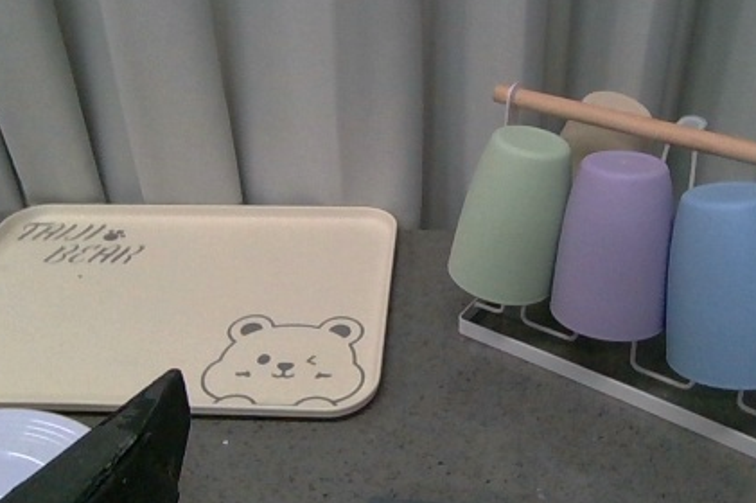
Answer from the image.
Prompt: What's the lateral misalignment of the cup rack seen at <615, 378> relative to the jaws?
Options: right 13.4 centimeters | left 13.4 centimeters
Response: right 13.4 centimeters

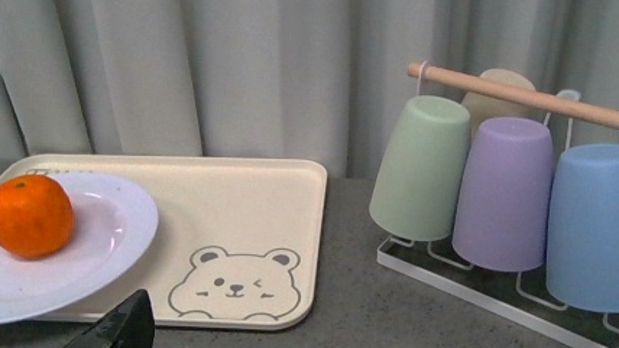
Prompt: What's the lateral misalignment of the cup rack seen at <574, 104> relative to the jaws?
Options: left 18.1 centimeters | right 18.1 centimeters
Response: right 18.1 centimeters

